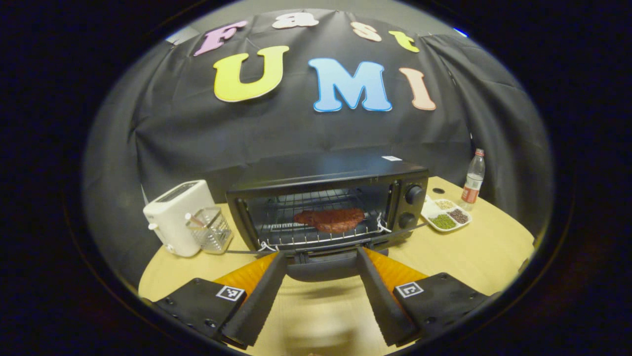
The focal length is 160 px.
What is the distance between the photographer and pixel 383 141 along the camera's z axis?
62.9 centimetres

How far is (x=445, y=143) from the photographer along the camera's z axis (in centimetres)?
65.1

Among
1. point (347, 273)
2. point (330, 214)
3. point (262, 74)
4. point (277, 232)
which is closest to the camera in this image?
point (347, 273)

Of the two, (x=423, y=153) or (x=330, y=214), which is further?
(x=423, y=153)

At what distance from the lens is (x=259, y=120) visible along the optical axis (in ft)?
1.76

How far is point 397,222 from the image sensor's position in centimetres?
28.3

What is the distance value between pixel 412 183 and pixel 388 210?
0.252ft

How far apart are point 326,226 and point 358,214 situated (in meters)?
0.10

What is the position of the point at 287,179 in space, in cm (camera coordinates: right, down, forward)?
(-4.6, -0.3, 24.9)

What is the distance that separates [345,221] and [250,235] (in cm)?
23.3

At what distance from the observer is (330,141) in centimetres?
60.6

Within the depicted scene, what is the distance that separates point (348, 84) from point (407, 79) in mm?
364

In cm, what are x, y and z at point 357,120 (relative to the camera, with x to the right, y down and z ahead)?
(16.9, -28.5, 59.1)

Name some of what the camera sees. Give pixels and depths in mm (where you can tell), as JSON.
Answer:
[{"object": "white toaster", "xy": [175, 214]}, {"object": "wire basket", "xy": [210, 235]}, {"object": "black electric oven", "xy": [326, 173], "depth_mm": 262}, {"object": "door handle", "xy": [321, 270], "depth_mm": 143}, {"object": "water bottle", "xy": [473, 178]}, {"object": "round wooden table", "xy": [469, 257]}]

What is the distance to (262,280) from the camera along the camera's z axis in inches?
3.47

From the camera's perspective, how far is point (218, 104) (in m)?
0.48

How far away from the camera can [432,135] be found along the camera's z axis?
0.64 metres

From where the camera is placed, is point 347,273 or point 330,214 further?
point 330,214
